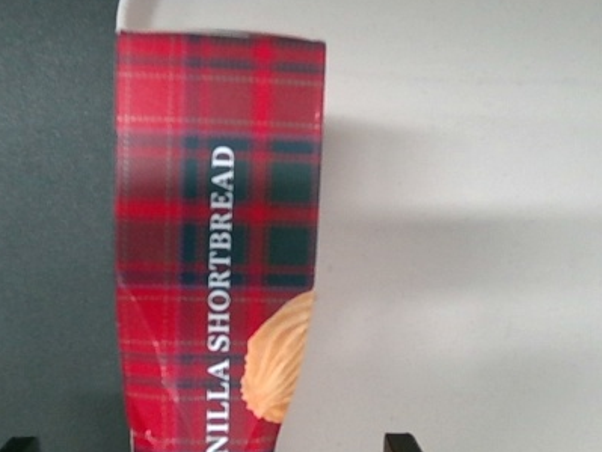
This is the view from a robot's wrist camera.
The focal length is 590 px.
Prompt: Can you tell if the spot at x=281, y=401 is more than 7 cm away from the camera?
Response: Yep

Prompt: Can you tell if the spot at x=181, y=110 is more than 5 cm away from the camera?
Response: Yep

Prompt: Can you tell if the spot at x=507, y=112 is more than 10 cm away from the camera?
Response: Yep

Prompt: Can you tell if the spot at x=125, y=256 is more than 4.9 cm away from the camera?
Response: Yep

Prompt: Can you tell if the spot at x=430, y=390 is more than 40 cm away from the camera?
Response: Nope

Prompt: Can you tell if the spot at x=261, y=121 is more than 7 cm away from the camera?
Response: Yep

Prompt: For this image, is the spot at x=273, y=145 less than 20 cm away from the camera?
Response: Yep

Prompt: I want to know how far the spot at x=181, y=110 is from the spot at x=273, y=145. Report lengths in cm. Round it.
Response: 2

